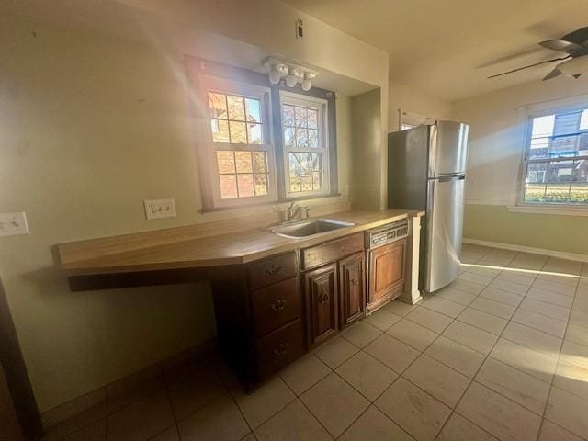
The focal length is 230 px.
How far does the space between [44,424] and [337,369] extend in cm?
172

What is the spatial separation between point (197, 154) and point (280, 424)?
1723 mm

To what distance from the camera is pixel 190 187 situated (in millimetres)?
1659

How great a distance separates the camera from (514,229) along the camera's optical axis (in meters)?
3.64

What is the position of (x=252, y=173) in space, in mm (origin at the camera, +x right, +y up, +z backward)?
(-361, 409, -2018)

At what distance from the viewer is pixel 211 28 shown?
1314mm

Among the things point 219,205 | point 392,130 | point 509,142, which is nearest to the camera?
point 219,205

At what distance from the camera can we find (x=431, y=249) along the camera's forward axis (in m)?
2.38

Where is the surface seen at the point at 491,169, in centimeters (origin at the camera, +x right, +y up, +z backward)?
(321, 83, -379)

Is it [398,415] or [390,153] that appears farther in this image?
[390,153]

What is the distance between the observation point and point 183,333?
5.61ft

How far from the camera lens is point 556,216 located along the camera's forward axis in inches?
129

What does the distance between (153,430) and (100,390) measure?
49cm

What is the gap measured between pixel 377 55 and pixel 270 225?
6.18ft

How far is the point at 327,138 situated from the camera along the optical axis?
2.46m

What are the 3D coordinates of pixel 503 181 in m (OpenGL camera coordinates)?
(3.31, 0.62, -3.70)

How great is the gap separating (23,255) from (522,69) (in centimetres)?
460

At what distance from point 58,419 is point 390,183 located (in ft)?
10.2

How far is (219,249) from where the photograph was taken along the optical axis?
1.38 metres

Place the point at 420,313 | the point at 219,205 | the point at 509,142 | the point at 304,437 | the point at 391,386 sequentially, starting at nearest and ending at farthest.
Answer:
the point at 304,437, the point at 391,386, the point at 219,205, the point at 420,313, the point at 509,142

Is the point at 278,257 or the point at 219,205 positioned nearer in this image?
the point at 278,257

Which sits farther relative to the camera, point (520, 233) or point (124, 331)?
point (520, 233)

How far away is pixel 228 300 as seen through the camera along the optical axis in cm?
149
